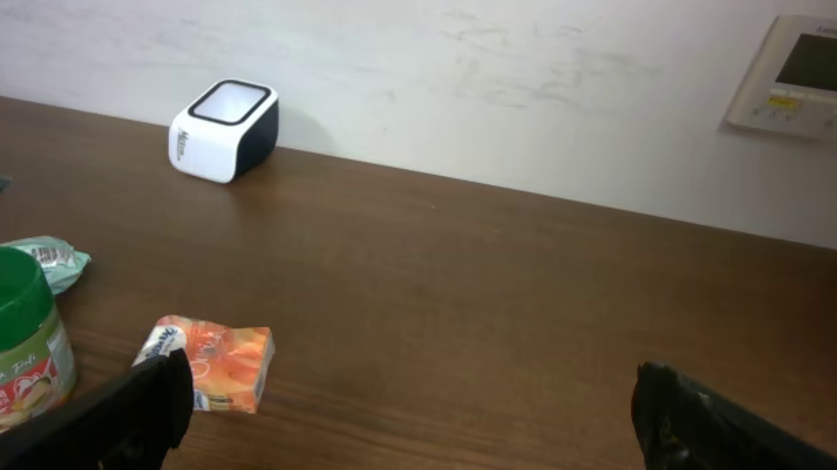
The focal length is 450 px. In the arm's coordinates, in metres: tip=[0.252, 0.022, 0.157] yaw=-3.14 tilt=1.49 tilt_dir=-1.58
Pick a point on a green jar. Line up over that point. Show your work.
Green jar: pixel (18, 352)
Where the gripper would land: below the image
Offset right in the image ≈ -0.174 m
Offset up in the image ≈ 0.089 m
Image right, in the arm's axes = (cos(yaw), sin(yaw)) = (cos(-3.14), sin(-3.14)) = (-1.000, -0.002)
Image up, in the arm's axes = (-sin(yaw), cos(yaw)) = (0.002, -1.000)
Move = offset right × image right + offset up × image up = -0.174 × (-1.000, -0.002) + 0.089 × (0.002, -1.000) = (0.174, -0.089) m
Goal = tip + move = (0.252, 0.022) + (0.174, -0.089) = (0.426, -0.067) m
Distance to move = √(0.174² + (-0.089)²) = 0.195 m
Lined up already (within 0.02 m)? 0.195 ≥ 0.02, so no
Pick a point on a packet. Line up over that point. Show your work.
Packet: pixel (230, 352)
Where the gripper would land: below the image
Offset right in the image ≈ -0.089 m
Offset up in the image ≈ 0.135 m
Image right, in the arm's axes = (cos(yaw), sin(yaw)) = (cos(-3.14), sin(-3.14)) = (-1.000, -0.002)
Image up, in the arm's axes = (-sin(yaw), cos(yaw)) = (0.002, -1.000)
Move = offset right × image right + offset up × image up = -0.089 × (-1.000, -0.002) + 0.135 × (0.002, -1.000) = (0.089, -0.135) m
Goal = tip + move = (0.252, 0.022) + (0.089, -0.135) = (0.341, -0.113) m
Distance to move = √(0.089² + (-0.135)²) = 0.162 m
Lined up already (within 0.02 m)? 0.162 ≥ 0.02, so no
